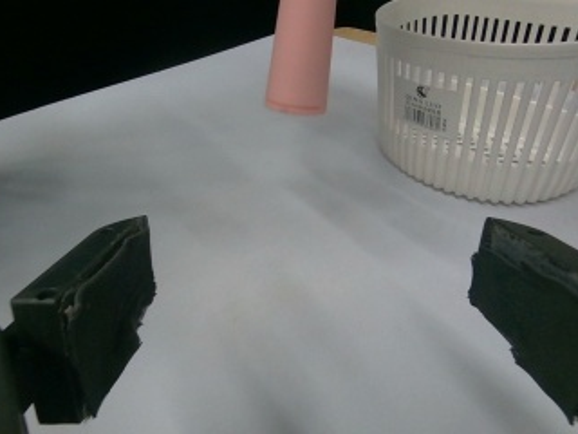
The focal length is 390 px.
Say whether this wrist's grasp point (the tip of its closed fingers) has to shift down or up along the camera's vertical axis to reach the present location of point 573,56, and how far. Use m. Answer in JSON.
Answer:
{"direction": "up", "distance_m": 0.082}

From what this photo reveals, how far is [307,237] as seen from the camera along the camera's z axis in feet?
0.828

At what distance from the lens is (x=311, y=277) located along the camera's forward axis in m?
0.226

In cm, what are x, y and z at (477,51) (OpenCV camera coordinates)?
(9.5, -8.4, 20.1)

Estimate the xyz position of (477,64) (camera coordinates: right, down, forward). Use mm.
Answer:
(97, -78, 205)

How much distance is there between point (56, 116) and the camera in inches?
18.52

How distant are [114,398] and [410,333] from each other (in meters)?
0.144

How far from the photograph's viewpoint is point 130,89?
514 millimetres

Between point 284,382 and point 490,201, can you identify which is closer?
point 284,382

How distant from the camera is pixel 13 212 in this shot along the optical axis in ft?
1.030

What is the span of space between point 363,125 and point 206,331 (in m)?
0.240

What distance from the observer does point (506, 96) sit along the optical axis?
20.9cm

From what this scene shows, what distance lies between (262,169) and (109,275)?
0.835 feet

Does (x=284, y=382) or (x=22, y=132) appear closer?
(x=284, y=382)

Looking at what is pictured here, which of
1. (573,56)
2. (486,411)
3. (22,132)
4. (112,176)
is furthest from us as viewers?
(22,132)

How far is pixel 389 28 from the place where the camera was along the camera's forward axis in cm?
24.0

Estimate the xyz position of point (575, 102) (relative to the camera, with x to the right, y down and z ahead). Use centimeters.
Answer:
(14.6, -5.9, 20.6)

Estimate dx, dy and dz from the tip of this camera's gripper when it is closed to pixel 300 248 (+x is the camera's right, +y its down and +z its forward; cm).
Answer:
(0.3, 1.3, 13.3)

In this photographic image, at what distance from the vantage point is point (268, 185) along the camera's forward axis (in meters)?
0.303

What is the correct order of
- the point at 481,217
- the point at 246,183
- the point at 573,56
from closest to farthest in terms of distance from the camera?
1. the point at 573,56
2. the point at 481,217
3. the point at 246,183

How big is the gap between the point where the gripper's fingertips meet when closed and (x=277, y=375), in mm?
97

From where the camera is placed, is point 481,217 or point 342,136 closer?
point 481,217

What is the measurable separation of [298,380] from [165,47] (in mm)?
707

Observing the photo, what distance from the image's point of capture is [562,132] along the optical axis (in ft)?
0.721

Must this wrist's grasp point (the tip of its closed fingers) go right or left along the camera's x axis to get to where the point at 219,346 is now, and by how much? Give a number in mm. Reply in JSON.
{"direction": "left", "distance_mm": 39}

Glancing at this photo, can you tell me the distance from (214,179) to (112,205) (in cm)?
8.2
